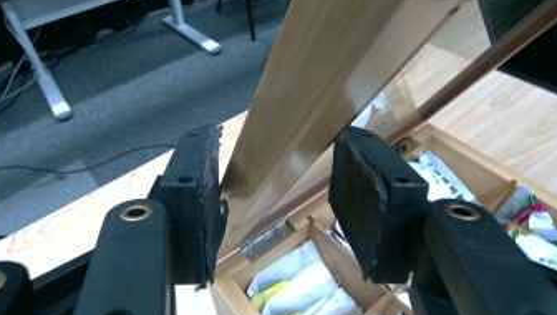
Give the depth of pixel [226, 274] relative to the camera. (in inches) Just the number.
8.7
How far is pixel [234, 2] from me, looking through this camera? (in inches) Just the number.
87.1
Which is farther from the spot the photo was taken from, pixel [481, 108] or pixel [224, 300]?
pixel [481, 108]
Which of the two, pixel [148, 60] or pixel [264, 267], is further from the camera?
pixel [148, 60]
Pixel [247, 70]: less than 35 inches from camera? Reply YES or NO.
NO
